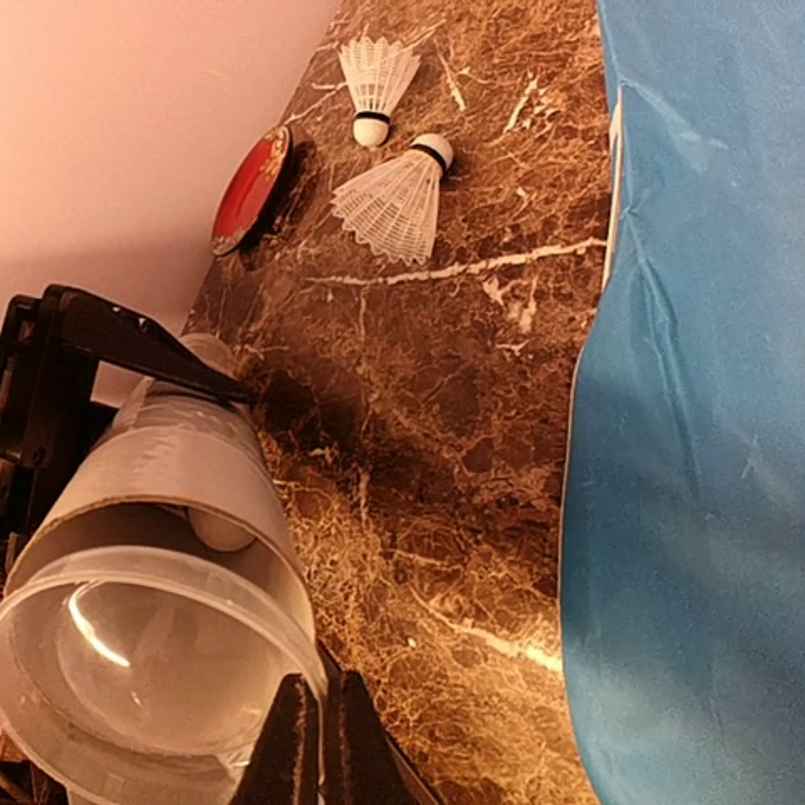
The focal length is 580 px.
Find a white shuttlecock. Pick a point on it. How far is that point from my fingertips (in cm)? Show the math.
Where the fingertips would meet: at (322, 695), depth ≈ 9.4 cm
White shuttlecock: at (389, 205), depth ≈ 28.7 cm
Ahead = object depth - fingertip depth = 28.7 - 9.4 = 19.3 cm
Right of the fingertips ≈ 3.6 cm
Down from the fingertips ≈ -15.5 cm
Total distance = √(ahead² + right² + down²) = √(19.3² + 3.6² + (-15.5)²) = 25.0 cm
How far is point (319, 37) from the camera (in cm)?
67.5
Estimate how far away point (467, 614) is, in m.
0.22
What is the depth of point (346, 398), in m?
0.34
